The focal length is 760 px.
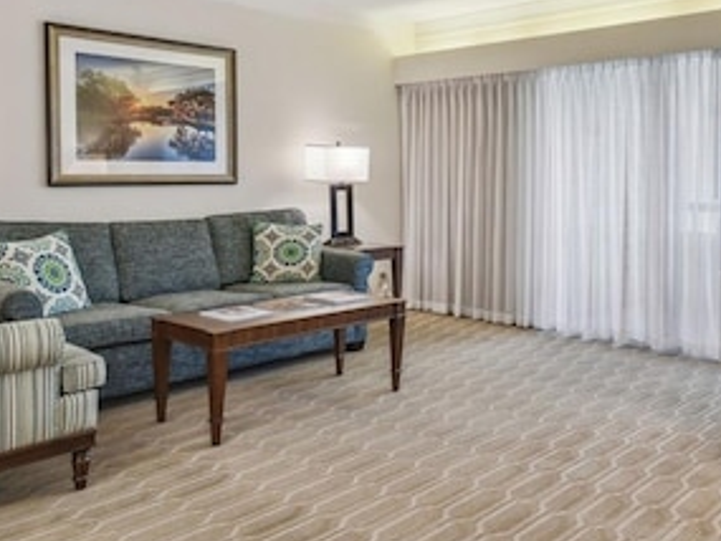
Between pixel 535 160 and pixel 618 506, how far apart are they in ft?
11.0

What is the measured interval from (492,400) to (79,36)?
10.9 ft

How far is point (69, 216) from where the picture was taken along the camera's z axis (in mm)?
5140

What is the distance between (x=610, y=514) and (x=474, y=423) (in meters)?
1.09

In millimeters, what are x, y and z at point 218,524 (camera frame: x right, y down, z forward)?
(-437, 838, 2852)

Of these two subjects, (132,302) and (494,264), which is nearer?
(132,302)

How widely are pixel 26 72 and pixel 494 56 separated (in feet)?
10.0

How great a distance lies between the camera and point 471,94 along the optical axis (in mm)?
5945

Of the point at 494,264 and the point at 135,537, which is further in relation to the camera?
the point at 494,264

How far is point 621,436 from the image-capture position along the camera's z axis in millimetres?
3341

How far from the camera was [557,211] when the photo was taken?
5.47 metres

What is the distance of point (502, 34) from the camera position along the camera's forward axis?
5915 millimetres

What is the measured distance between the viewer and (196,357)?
4713mm

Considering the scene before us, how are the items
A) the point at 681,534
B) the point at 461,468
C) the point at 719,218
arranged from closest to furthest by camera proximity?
the point at 681,534 → the point at 461,468 → the point at 719,218

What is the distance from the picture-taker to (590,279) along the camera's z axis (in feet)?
17.3

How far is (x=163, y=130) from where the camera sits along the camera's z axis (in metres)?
5.39

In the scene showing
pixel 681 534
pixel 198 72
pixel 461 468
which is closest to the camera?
pixel 681 534

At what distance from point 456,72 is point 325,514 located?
4092 millimetres

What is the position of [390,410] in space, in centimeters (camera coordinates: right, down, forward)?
(18, 68, 392)

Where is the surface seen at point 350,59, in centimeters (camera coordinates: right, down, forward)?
(-7, -175, 626)

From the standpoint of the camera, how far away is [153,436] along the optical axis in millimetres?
3825

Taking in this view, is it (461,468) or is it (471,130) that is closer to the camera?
(461,468)

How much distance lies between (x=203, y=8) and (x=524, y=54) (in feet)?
7.55
